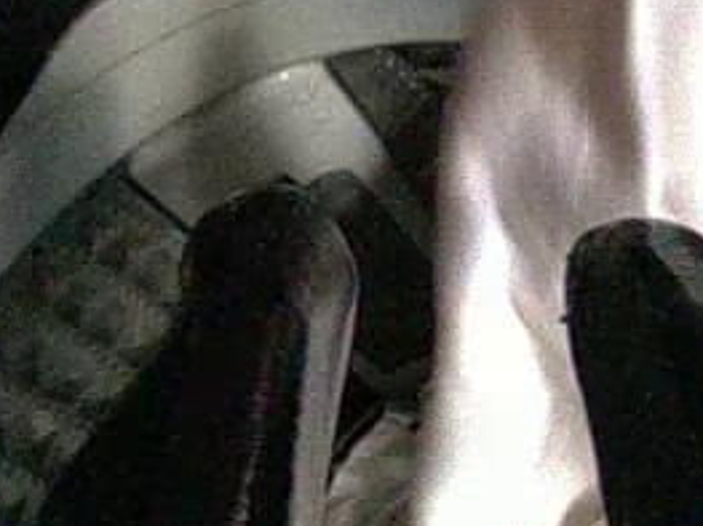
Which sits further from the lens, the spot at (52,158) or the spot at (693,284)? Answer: the spot at (52,158)
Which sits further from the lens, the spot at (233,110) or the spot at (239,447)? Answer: the spot at (233,110)
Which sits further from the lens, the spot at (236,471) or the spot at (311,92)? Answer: the spot at (311,92)
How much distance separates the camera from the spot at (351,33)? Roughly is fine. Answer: 18 in
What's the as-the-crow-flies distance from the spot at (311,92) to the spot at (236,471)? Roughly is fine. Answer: 18 in
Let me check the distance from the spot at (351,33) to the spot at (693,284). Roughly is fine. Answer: 15 in
